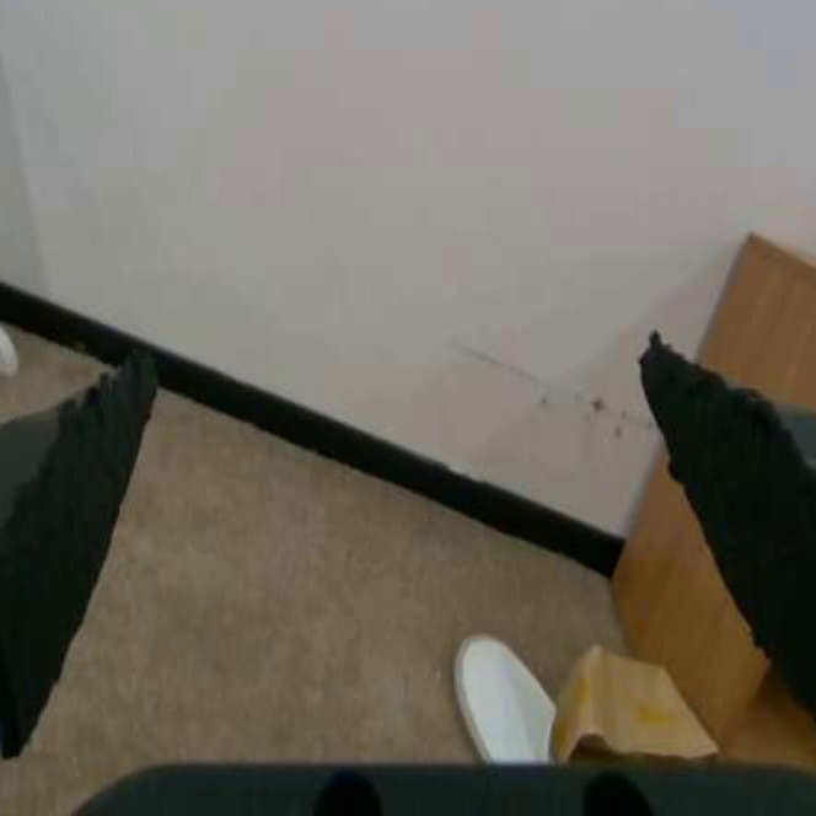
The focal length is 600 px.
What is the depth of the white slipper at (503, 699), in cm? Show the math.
Physical size: about 10.4 cm
Endpoints: (457, 699), (551, 699)
Size in pixels = 551 - 457 = 94 px
Distance = focal length * physical size / size in pixels = 600 * 10.4 / 94 = 66.4 cm
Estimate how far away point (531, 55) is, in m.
0.752
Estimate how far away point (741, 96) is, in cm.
73.0
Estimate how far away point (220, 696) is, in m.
0.594
